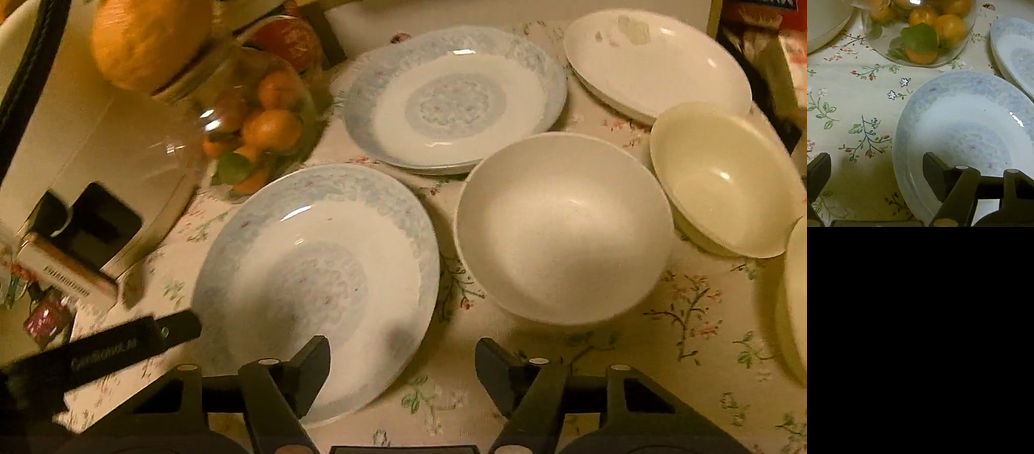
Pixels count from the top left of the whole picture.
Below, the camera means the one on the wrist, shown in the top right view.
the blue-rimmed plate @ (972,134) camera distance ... 0.23m
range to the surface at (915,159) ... 0.20m
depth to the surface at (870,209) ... 0.17m
